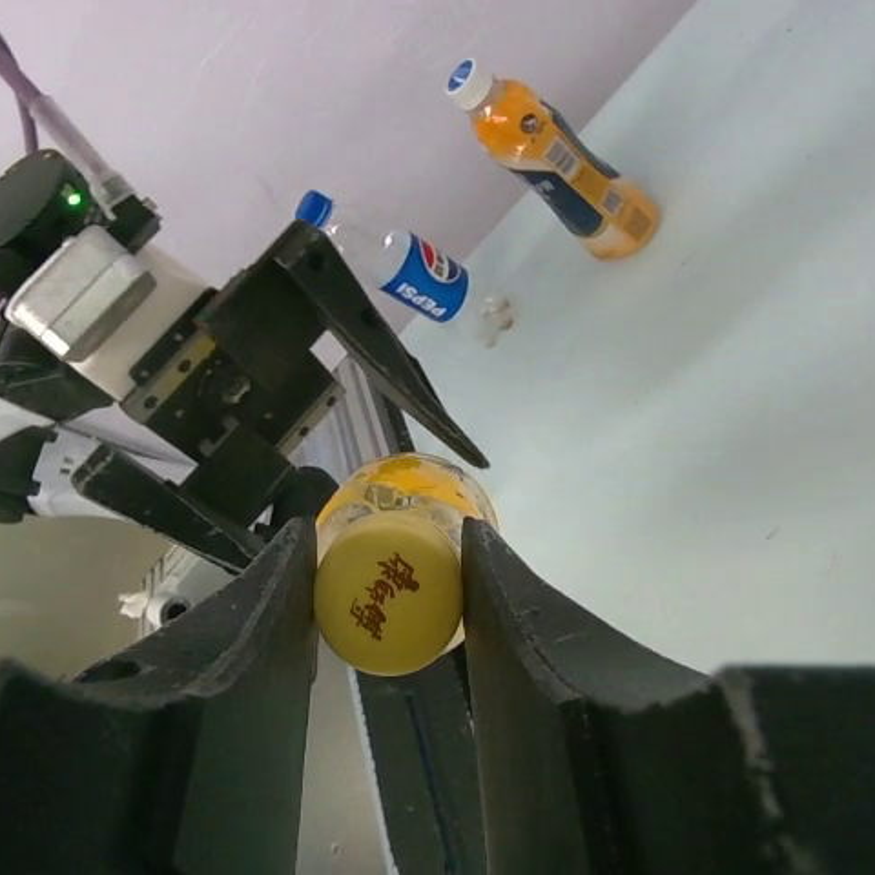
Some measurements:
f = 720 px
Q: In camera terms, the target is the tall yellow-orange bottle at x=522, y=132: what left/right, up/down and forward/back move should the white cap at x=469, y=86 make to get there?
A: right: 1.6 inches, down: 1.0 inches, forward: 0.6 inches
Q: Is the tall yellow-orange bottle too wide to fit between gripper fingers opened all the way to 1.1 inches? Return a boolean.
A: true
